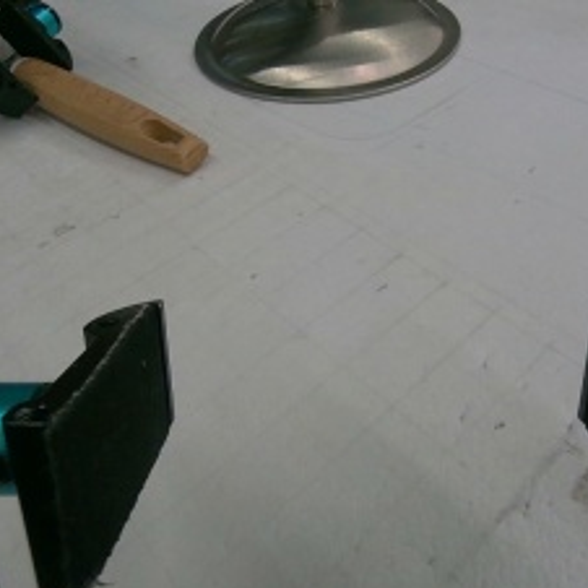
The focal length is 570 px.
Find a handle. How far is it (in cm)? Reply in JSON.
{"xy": [81, 102], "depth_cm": 25.8}
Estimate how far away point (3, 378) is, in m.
0.175
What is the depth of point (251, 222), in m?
0.217
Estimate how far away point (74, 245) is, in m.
0.216
